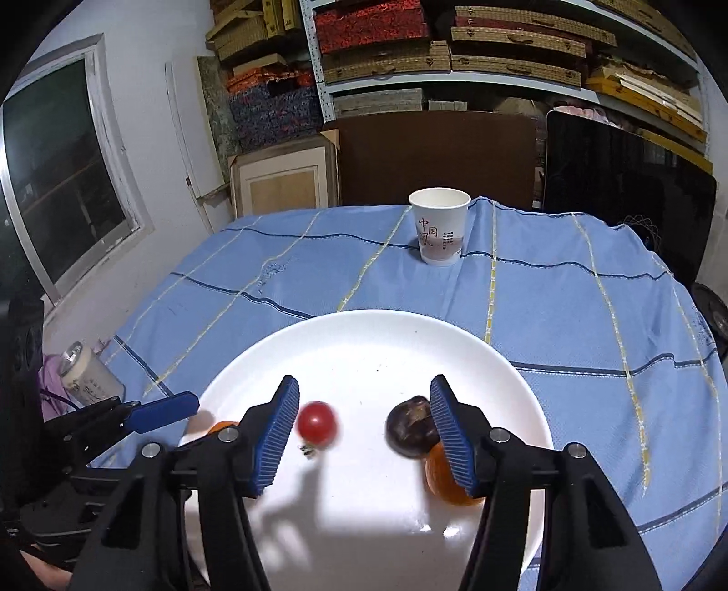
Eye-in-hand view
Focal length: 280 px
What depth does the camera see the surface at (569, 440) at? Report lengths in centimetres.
Approx. 15.4 centimetres.
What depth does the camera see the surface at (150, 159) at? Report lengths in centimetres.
Approx. 86.6 centimetres.
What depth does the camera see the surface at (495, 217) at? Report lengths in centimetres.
Approx. 40.0 centimetres.
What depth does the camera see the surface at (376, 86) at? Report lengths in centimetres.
Approx. 90.0 centimetres.
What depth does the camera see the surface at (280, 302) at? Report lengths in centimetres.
Approx. 32.7 centimetres.
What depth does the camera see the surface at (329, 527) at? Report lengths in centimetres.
Approx. 13.9 centimetres.
